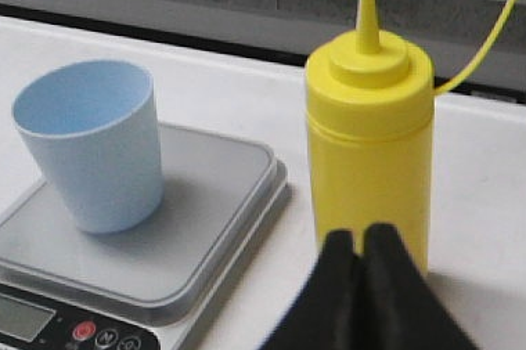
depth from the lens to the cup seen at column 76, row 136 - 35.4 cm
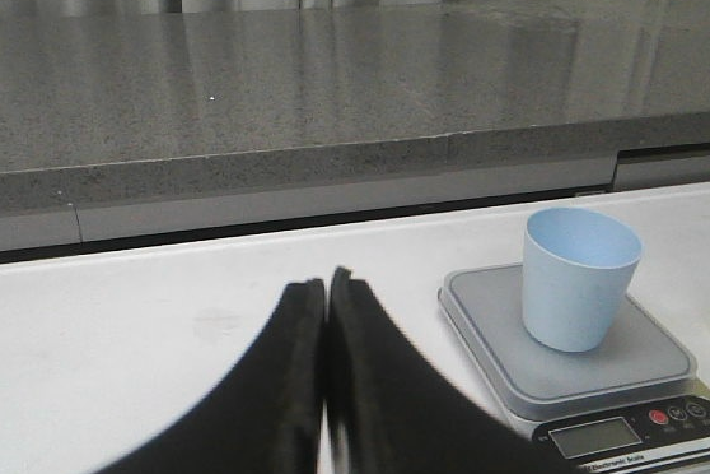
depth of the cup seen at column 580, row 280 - 40.5 cm
